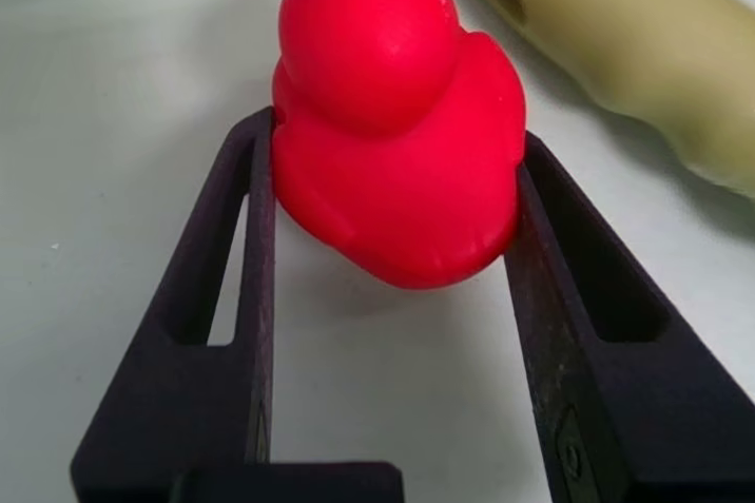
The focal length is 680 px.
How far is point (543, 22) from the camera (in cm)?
13.0
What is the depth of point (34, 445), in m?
0.131
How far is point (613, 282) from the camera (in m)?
0.100
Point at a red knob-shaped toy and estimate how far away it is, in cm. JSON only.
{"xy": [394, 90], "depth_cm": 11.0}
